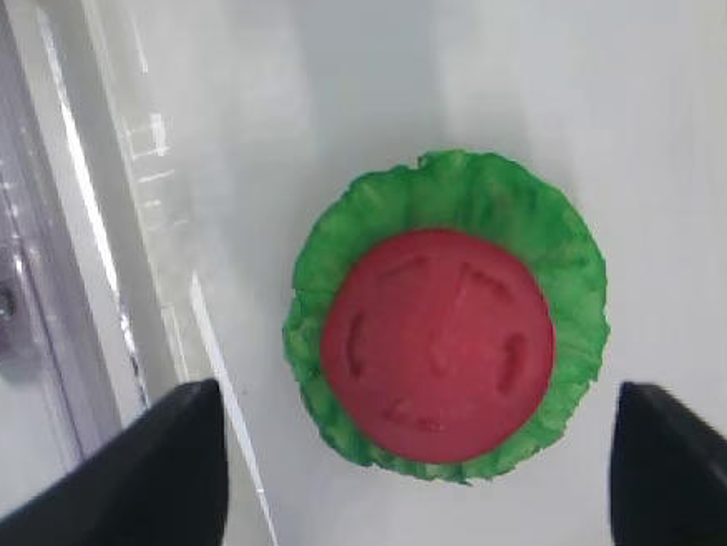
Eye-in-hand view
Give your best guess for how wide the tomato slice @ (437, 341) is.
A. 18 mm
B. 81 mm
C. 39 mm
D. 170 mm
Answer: B
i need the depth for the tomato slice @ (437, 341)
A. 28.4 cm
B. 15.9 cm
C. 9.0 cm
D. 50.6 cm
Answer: A
